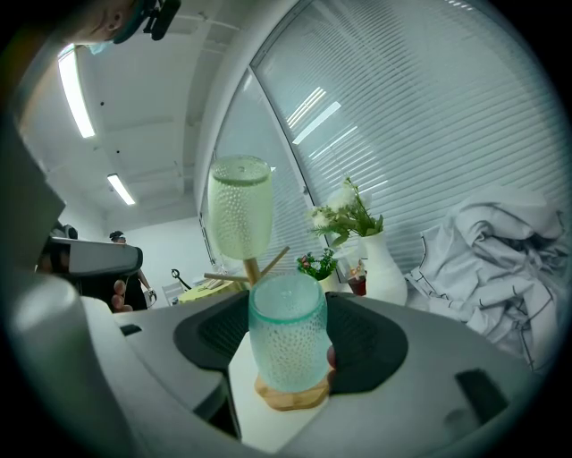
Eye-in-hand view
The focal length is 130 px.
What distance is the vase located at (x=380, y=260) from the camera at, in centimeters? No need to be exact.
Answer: 27cm.
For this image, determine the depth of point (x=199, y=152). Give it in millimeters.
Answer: 2092mm.
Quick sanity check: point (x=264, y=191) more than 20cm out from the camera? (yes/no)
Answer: No.
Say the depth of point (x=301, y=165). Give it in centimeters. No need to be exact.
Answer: 58cm.
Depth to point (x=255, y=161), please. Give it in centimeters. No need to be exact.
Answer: 12cm.
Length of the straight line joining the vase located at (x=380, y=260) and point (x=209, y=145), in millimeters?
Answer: 2160mm.
